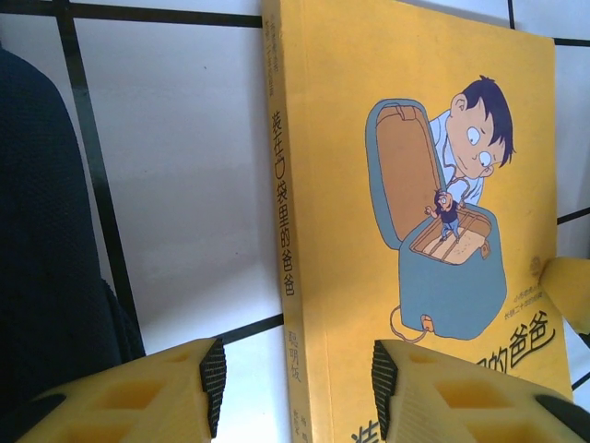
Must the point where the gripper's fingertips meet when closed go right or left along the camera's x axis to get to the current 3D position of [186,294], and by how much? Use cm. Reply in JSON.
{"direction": "left", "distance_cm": 3.4}

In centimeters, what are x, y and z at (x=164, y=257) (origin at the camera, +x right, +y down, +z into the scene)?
(-3.8, 1.0, 10.8)

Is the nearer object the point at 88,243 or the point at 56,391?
the point at 56,391

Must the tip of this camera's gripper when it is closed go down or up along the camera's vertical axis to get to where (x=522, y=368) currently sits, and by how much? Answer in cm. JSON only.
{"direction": "down", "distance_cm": 3.6}

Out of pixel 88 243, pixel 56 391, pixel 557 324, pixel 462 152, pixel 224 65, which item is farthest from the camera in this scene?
pixel 557 324

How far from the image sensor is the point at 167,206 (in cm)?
10.8

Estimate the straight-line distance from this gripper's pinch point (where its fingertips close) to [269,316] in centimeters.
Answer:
3.2

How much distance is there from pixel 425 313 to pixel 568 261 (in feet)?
0.268

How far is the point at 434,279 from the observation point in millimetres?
144

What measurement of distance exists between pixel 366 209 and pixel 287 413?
0.077 m

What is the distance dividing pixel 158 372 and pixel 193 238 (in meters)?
0.047

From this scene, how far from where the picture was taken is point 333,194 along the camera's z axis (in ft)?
0.387

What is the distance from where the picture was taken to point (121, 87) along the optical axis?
102 millimetres

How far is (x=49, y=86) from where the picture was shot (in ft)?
0.295

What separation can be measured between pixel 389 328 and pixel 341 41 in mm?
100

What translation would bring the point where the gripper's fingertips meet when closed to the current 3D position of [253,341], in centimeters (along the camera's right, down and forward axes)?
(-1.5, 0.5, 2.8)

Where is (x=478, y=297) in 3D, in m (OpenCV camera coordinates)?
(0.080, 0.032, 0.156)

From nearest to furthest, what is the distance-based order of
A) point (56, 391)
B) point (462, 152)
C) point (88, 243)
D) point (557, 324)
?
point (56, 391)
point (88, 243)
point (462, 152)
point (557, 324)

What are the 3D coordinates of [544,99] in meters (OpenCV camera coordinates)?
(0.123, -0.061, 0.177)

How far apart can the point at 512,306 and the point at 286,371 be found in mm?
114

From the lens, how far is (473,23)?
0.492 feet

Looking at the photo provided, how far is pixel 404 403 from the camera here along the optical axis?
71 mm

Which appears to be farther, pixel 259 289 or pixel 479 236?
pixel 479 236

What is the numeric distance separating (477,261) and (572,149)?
0.119 meters

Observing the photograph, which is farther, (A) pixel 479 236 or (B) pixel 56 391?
(A) pixel 479 236

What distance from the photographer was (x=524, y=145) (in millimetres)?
170

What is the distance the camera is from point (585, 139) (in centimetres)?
22.0
